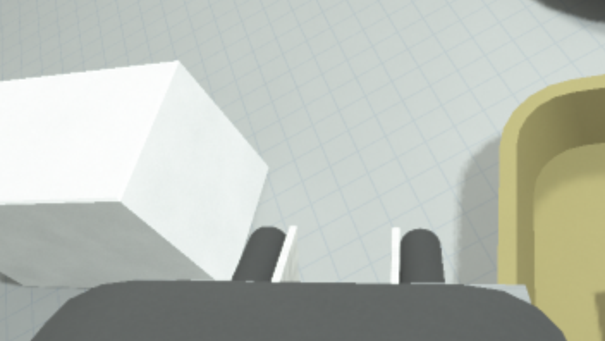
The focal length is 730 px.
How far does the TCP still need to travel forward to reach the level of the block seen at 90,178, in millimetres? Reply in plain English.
Along where the gripper points, the separation between its tips and the block seen at 90,178 is 110 millimeters.
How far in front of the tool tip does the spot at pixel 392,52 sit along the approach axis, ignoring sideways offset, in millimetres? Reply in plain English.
The spot at pixel 392,52 lies ahead of the gripper tips, along the gripper axis, by 220 millimeters.
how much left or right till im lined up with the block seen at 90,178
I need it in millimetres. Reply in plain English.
Lining my fingers up with the block seen at 90,178 takes a sideways move of 98 millimeters left.
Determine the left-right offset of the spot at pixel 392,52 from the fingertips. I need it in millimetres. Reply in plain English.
The lateral move that lines the hand up with the spot at pixel 392,52 is 7 millimeters right.
